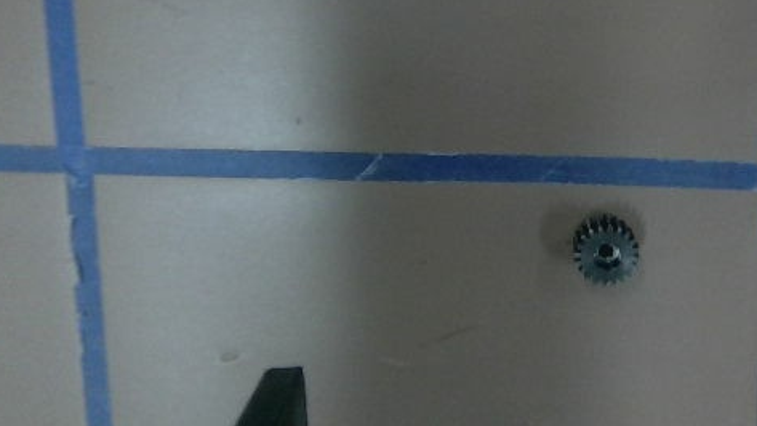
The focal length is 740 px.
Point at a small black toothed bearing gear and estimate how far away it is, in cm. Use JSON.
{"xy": [605, 252], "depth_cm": 25.3}
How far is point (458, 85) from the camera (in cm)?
24.9
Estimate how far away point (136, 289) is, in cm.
26.8
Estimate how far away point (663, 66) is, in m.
0.246
